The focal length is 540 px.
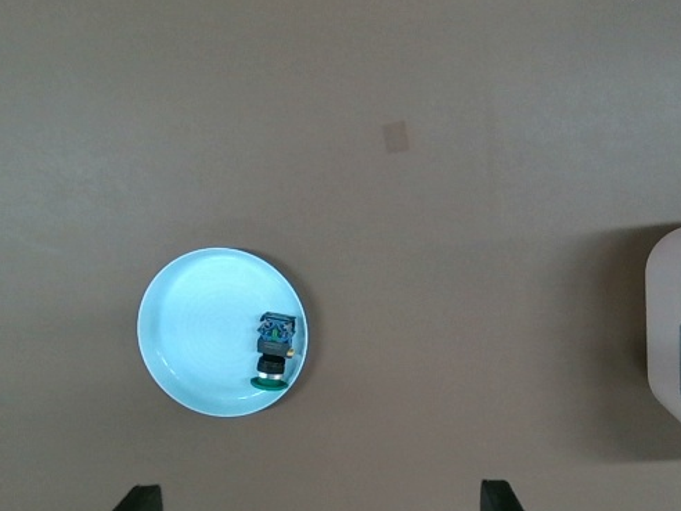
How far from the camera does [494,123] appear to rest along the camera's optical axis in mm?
547

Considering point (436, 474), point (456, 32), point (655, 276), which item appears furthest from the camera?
point (436, 474)

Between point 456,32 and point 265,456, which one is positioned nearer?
point 456,32

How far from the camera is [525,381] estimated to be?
0.57m

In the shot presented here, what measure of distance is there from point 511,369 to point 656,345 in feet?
0.47

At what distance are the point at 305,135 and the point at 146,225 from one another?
7.79 inches

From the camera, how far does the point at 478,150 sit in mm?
550

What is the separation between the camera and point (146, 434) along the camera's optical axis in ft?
2.01

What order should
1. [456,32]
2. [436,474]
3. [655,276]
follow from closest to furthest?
[655,276] → [456,32] → [436,474]

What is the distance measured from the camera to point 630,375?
55.6cm

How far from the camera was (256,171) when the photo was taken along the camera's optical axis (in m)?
0.57

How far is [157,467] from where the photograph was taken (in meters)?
0.61

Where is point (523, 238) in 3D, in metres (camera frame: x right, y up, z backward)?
(0.191, 0.017, -0.554)

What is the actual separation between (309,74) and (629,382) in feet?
1.54

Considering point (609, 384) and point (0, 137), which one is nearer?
point (609, 384)

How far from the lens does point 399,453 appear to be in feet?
1.93

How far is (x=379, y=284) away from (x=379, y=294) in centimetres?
1.0

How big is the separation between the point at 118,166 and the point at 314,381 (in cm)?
31.4

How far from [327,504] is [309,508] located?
2.2 centimetres

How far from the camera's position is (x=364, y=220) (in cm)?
56.8

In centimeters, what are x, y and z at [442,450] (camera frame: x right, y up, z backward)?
(11.4, -21.8, -58.2)

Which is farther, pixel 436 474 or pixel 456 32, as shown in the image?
pixel 436 474

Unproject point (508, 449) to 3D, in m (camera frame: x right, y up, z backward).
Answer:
(0.187, -0.215, -0.575)
